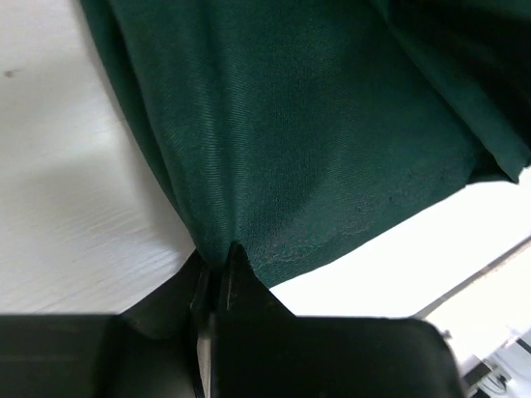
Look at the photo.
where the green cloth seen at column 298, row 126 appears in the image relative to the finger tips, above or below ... above
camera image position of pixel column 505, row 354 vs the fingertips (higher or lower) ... lower
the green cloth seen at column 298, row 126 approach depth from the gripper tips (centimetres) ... 2.6
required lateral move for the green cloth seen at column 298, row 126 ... right
